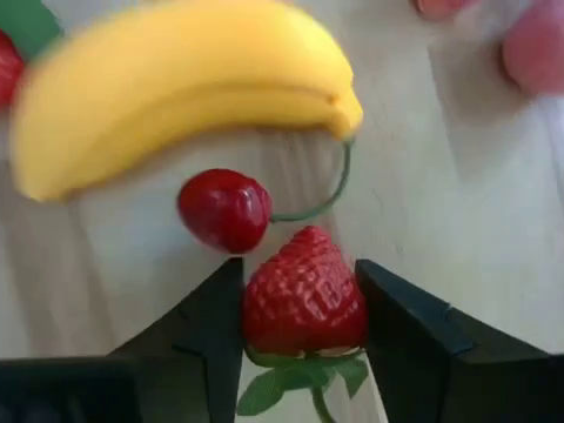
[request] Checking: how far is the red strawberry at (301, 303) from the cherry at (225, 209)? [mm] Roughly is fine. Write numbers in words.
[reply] thirty-one millimetres
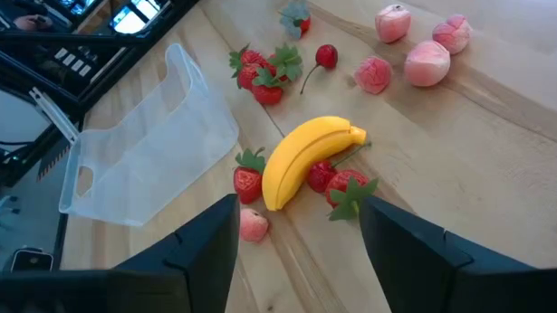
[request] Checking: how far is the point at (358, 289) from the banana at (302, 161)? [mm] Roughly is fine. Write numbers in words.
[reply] ninety-seven millimetres
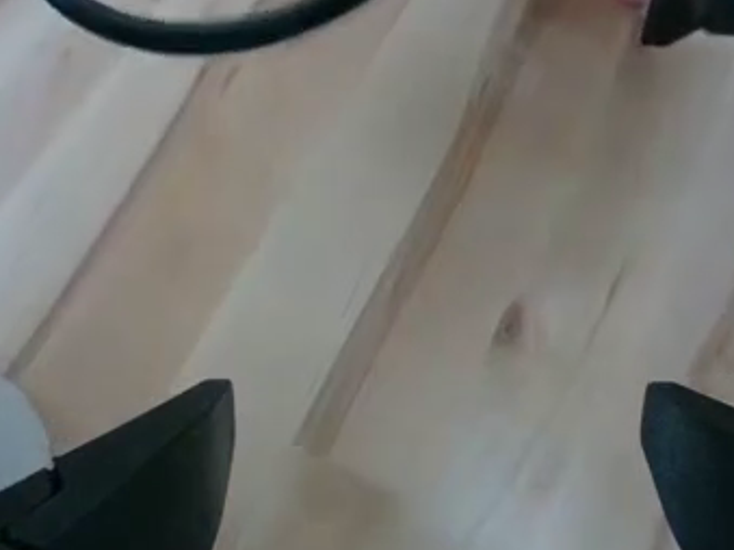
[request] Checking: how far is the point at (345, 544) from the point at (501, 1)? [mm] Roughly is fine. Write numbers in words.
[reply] two hundred twenty-four millimetres
